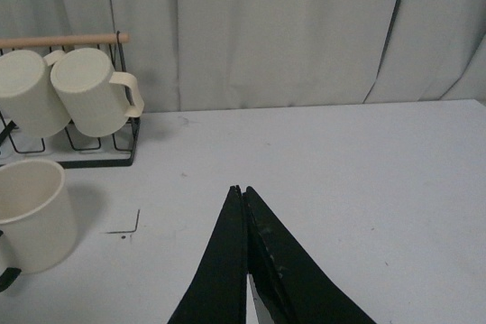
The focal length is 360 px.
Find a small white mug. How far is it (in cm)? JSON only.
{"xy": [15, 80], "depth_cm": 42.4}
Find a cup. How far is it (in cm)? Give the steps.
Position in the image: (20, 202)
Edge pixels: (5, 165), (28, 273)
Apparent size = √((28 − 5)² + (273 − 165)²) = 110 px
True size ≈ 11.5 cm
Distance = focal length × true size / apparent size = 360 × 11.5 / 110 = 37.6 cm
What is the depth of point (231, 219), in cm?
8.2
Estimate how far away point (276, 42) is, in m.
0.567
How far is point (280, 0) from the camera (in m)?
0.525
